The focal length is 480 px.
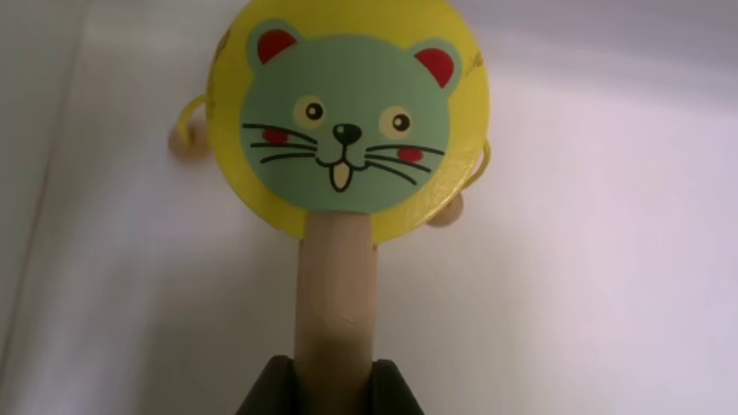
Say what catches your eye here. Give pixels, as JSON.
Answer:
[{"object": "rattle", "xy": [351, 96]}]

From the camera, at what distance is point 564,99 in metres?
0.171

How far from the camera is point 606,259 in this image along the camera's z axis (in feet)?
0.513

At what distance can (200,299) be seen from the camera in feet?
0.389

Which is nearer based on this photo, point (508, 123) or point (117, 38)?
point (117, 38)

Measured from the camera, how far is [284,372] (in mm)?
87

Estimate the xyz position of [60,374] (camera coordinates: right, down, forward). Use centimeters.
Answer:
(-7.2, 3.9, 10.4)

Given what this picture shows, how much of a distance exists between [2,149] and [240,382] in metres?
0.077

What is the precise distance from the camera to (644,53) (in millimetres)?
188

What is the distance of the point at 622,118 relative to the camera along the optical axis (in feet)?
0.577

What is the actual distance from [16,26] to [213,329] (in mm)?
87

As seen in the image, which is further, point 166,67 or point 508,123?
point 508,123

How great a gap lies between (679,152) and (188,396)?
0.590 ft

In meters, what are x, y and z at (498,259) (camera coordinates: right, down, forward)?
(0.038, 0.016, 0.146)

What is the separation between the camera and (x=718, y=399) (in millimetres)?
152

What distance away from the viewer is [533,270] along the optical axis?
14.8 centimetres

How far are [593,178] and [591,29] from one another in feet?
0.198

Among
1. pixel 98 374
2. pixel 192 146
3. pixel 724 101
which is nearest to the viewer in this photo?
pixel 98 374
